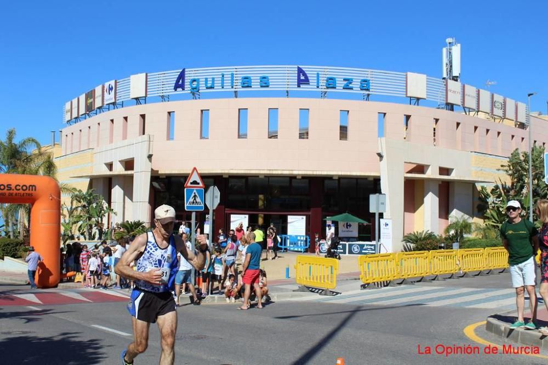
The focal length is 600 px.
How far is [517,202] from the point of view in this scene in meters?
8.60

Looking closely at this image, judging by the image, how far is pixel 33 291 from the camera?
18.5 m

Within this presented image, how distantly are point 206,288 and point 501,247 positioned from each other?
14.1 m

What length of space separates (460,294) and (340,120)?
20.7 m

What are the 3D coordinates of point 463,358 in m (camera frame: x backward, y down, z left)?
(-7.81, 2.31, -2.49)

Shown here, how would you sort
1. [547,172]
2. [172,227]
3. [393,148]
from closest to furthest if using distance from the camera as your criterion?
[172,227], [547,172], [393,148]

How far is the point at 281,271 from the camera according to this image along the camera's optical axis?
83.6 feet

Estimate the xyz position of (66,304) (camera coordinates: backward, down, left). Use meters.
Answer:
(-14.58, 2.99, 5.08)

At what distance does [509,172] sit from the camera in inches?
1639

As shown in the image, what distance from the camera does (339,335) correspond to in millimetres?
9547

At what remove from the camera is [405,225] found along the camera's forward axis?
36.9 metres

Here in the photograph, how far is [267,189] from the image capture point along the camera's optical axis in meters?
36.7

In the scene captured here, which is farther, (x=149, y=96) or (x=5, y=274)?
(x=149, y=96)

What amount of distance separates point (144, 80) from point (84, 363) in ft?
108

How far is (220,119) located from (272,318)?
81.7ft

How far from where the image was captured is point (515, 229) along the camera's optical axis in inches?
339

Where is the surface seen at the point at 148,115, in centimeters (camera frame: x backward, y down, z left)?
(-3797, -430, 802)

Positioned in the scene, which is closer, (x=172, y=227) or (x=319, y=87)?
(x=172, y=227)

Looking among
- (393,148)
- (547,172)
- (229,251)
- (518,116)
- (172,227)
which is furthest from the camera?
(518,116)

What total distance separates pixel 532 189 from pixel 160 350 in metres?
37.0

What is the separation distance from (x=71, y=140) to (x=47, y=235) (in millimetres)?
28371

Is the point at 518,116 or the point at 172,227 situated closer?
the point at 172,227

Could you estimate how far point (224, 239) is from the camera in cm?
2466
